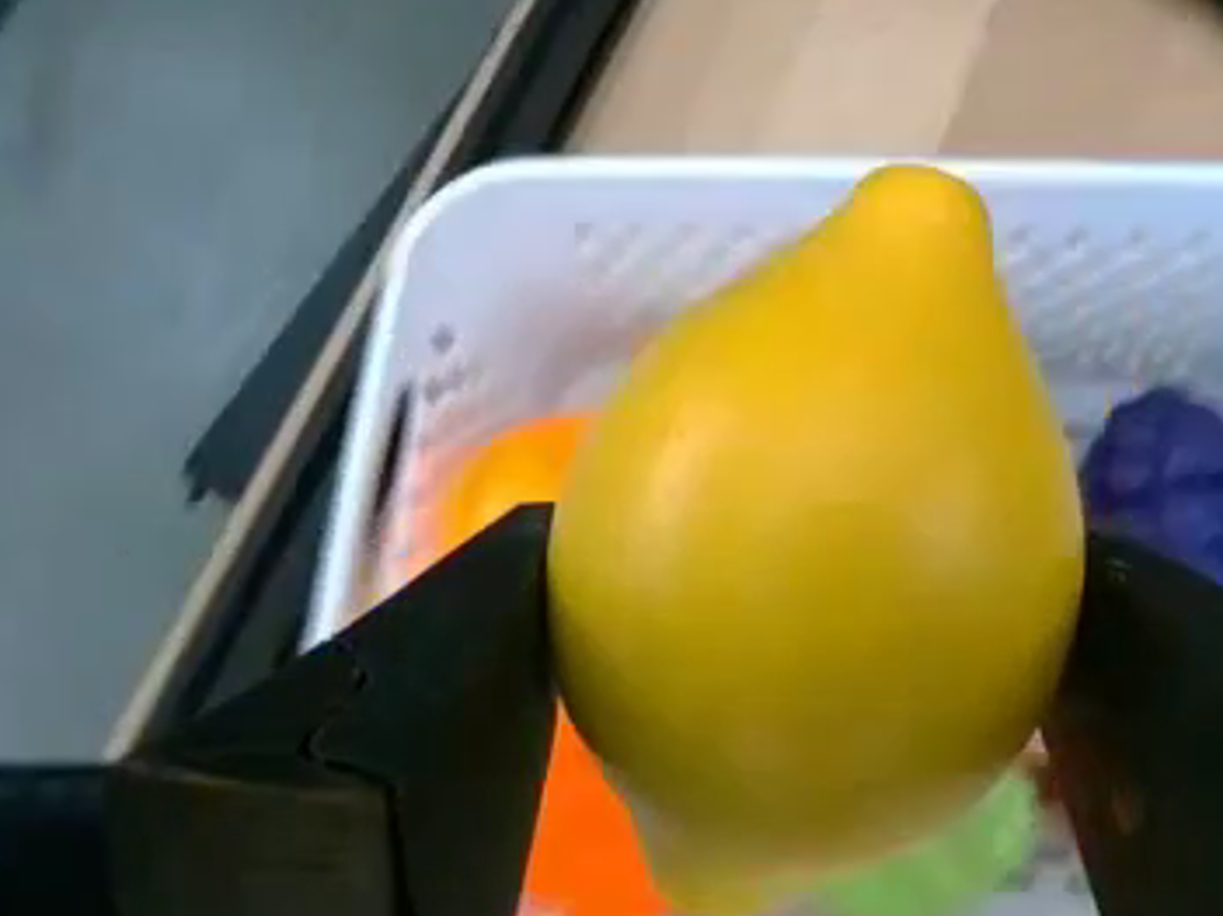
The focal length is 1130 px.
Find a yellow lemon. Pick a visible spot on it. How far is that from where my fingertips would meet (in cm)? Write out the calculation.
Where the fingertips would meet: pixel (801, 557), depth ≈ 11.0 cm
Yellow lemon: pixel (817, 541), depth ≈ 7.2 cm
Forward = object depth − fingertip depth = 7.2 − 11.0 = -3.8 cm
Right of the fingertips ≈ -0.2 cm
Down from the fingertips ≈ -0.7 cm
Total distance = √(forward² + right² + down²) = √((-3.8)² + (-0.2)² + (-0.7)²) = 3.9 cm
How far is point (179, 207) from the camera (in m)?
1.217
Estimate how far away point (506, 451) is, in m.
0.213
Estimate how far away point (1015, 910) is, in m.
0.225
